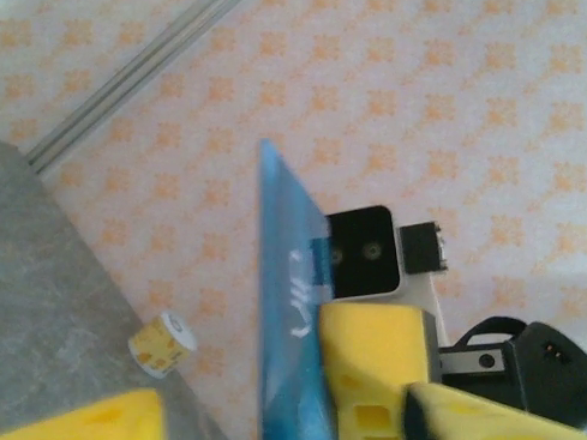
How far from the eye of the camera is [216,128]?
32.60 inches

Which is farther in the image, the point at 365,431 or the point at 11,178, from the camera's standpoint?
the point at 11,178

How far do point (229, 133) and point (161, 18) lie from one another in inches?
9.16

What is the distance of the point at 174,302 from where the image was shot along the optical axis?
30.85 inches

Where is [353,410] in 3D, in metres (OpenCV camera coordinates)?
(0.016, 0.051, 0.125)

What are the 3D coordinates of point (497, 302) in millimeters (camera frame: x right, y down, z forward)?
(305, 124, 707)

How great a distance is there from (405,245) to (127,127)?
75.3 cm

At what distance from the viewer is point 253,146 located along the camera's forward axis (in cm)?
81.2

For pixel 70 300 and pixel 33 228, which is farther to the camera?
pixel 33 228

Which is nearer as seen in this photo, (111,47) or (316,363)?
(316,363)

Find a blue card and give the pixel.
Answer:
[287,306]

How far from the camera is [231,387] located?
2.426ft

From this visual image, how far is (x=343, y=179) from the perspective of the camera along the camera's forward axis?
777 mm

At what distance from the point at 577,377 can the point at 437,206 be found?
0.537 m

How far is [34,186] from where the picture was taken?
760mm

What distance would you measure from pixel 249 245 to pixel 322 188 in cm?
15.2

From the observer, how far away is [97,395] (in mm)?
503

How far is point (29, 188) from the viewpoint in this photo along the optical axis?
2.423 feet
